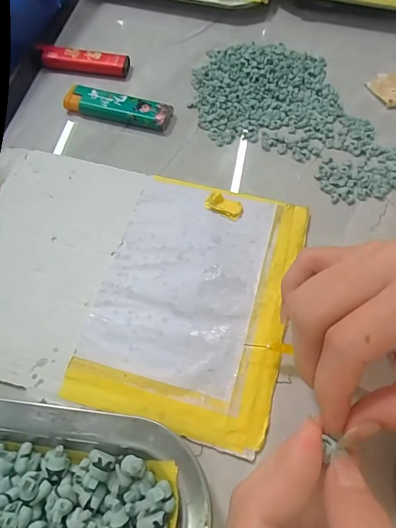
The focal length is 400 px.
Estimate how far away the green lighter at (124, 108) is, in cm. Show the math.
Endpoints: (64, 97), (170, 120)
Actual size ~ 8.3 cm
Size in pixels = sqrt((170 - 64)**2 + (120 - 97)**2) = 108 px
Distance from the camera = focal length * actual size / size in pixels = 400 * 8.3 / 108 = 30.7 cm
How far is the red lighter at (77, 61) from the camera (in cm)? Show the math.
Endpoints: (35, 50), (129, 63)
Actual size ~ 7.8 cm
Size in pixels = sqrt((129 - 35)**2 + (63 - 50)**2) = 95 px
Distance from the camera = focal length * actual size / size in pixels = 400 * 7.8 / 95 = 32.8 cm
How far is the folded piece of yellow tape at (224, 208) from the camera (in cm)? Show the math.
Endpoints: (207, 197), (242, 213)
Actual size ~ 2.5 cm
Size in pixels = sqrt((242 - 207)**2 + (213 - 197)**2) = 38 px
Distance from the camera = focal length * actual size / size in pixels = 400 * 2.5 / 38 = 26.3 cm
